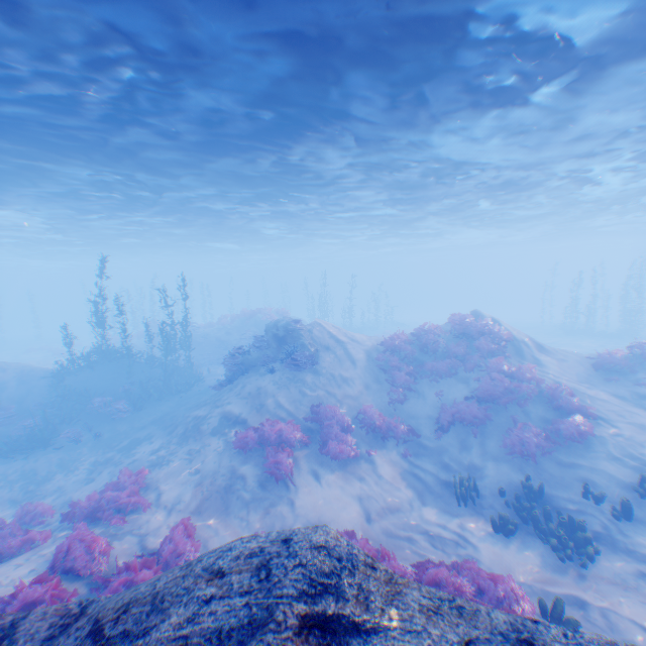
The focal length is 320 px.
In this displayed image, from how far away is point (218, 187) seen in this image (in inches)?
779

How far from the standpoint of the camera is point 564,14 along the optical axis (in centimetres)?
782

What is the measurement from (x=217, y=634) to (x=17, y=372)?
966 inches

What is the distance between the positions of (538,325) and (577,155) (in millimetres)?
33162

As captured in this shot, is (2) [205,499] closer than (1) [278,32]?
No

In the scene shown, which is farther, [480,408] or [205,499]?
[480,408]

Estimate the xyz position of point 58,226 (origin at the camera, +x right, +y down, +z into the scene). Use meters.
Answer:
(-23.81, -8.66, 29.03)

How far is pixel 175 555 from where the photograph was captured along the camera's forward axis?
7672 millimetres

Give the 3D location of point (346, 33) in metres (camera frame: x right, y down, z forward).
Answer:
(0.60, -7.30, 8.15)

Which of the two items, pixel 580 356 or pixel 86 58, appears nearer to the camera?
pixel 86 58

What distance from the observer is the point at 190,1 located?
7.07 metres

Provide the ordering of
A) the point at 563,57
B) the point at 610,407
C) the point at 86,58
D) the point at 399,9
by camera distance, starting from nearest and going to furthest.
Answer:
the point at 399,9
the point at 86,58
the point at 563,57
the point at 610,407

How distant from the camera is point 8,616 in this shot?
3.76 m

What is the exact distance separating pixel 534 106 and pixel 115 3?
13.3 meters

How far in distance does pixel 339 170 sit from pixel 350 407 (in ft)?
41.2

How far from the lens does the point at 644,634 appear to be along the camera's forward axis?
6.20 metres

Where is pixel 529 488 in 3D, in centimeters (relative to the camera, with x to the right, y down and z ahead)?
(658, 526, 1029)

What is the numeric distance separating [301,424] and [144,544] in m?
6.46

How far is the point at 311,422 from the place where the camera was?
13320mm

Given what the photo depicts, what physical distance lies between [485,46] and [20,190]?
24350mm

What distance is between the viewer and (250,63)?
9.07 meters

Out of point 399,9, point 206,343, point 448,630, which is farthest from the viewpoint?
point 206,343

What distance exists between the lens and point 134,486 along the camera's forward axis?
1065 cm
